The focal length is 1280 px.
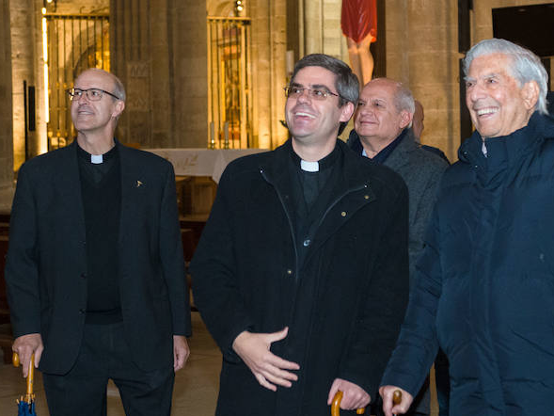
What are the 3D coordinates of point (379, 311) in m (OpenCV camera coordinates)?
(0.26, 0.26, 3.31)

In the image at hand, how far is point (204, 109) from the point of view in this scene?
19820 mm

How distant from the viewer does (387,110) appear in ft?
14.2

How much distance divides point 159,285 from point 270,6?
72.1 feet

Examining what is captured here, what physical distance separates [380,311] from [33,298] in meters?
1.21

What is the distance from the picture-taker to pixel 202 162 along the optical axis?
14.0m

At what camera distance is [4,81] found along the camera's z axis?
1640 cm

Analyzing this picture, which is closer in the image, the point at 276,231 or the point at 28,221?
the point at 276,231

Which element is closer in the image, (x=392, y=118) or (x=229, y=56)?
(x=392, y=118)

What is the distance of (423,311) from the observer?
3.16 meters

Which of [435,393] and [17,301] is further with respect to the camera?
[435,393]

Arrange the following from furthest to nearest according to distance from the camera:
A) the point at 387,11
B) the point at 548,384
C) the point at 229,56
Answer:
the point at 229,56
the point at 387,11
the point at 548,384

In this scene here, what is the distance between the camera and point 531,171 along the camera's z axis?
2.94 metres

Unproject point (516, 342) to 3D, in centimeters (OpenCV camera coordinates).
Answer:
(54, 30, 289)

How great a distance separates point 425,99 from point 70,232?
7521 mm

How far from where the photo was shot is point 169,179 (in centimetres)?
409

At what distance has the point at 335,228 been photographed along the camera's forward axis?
325 cm

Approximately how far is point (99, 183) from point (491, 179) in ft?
4.96

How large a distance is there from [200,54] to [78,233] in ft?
52.2

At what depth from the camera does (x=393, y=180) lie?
3368 mm

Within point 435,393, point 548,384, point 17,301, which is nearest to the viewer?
point 548,384

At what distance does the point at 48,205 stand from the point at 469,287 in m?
1.55

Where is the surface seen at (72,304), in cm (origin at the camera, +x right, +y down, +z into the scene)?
(-62, 29, 392)
